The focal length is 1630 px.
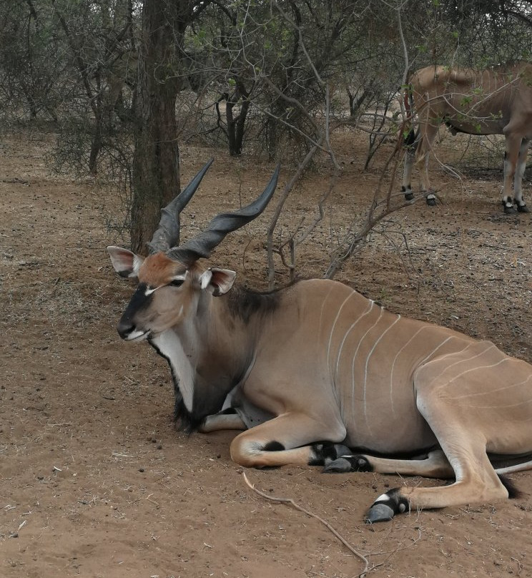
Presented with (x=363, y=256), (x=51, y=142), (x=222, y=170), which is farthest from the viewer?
(x=222, y=170)

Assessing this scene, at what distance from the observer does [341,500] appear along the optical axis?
584 centimetres

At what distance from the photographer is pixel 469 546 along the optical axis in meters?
5.15

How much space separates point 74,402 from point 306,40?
3659 millimetres

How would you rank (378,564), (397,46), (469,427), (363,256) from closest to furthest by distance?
(378,564) < (469,427) < (397,46) < (363,256)

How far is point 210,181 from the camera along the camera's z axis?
1761 centimetres

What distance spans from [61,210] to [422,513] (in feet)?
31.4

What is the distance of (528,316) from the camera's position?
1075 cm

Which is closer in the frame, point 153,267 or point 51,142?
point 153,267

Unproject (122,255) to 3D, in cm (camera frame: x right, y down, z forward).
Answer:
(-61, -14, 697)

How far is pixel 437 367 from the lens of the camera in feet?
22.5

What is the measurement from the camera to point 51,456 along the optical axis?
247 inches

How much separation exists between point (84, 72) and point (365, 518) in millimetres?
5035

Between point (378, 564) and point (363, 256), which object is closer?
point (378, 564)

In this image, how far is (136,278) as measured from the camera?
23.0 feet

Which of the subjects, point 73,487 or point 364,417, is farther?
point 364,417

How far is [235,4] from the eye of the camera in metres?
7.23

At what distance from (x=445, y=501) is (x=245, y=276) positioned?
5.63 metres

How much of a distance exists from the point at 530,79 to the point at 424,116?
17.2 feet

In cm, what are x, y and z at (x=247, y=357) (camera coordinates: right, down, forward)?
(-8, 31, 728)

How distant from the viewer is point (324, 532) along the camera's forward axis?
208 inches

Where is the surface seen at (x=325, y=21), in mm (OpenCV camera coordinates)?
(357, -1603, 9734)

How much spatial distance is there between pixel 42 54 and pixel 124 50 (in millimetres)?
647
